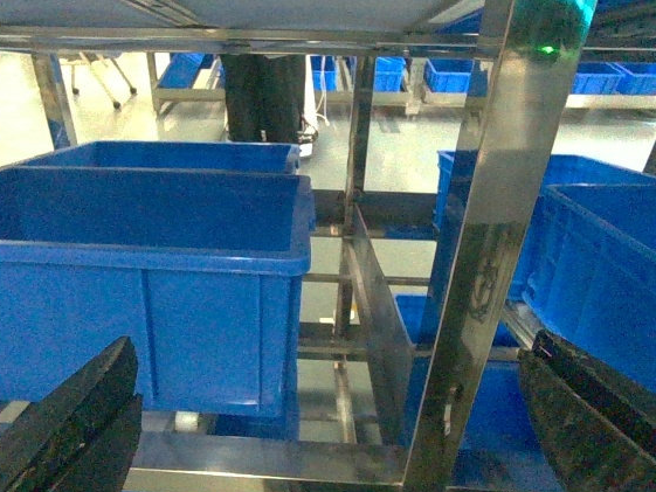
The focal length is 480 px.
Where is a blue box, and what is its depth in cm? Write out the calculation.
Location: (239, 157)
Opposite edges: (52, 152), (298, 159)
Size in pixels = √((298 - 52)² + (159 - 152)²) = 246 px
True size ≈ 47.8 cm
Depth = focal length · true size / size in pixels = 480 · 47.8 / 246 = 93.3 cm
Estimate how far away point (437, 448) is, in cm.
36.2
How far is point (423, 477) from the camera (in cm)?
38.2
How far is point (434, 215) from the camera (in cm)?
106.4
